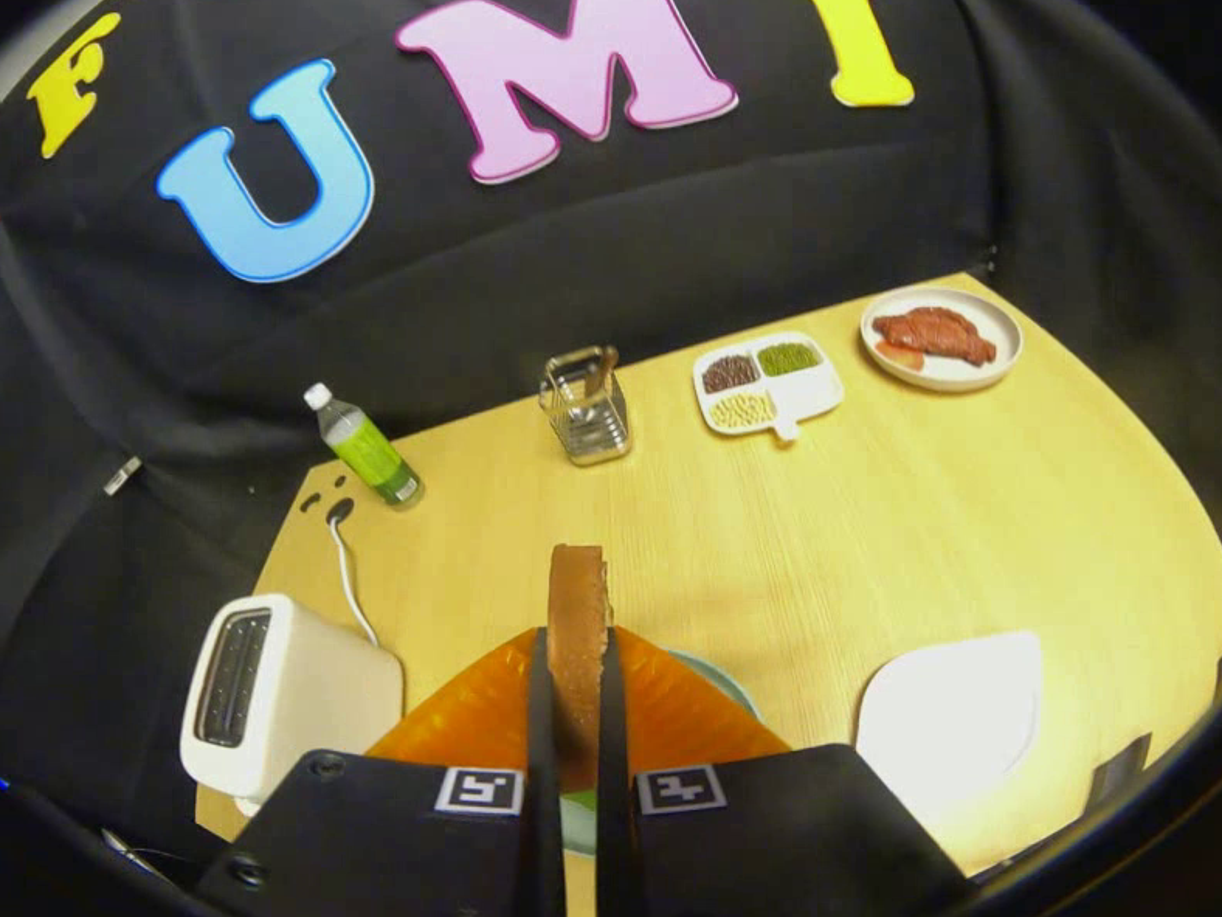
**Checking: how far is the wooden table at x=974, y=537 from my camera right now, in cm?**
Close to 31.1 centimetres.

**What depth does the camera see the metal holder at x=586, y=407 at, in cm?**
Approximately 52.6 centimetres.

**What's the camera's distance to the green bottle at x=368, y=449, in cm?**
Looks like 57.4 centimetres.

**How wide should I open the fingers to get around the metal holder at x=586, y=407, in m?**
Probably around 0.086 metres.

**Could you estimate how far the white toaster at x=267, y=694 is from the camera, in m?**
Close to 0.247 metres.

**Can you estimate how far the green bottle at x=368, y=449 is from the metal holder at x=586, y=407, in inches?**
Looks like 10.7 inches.

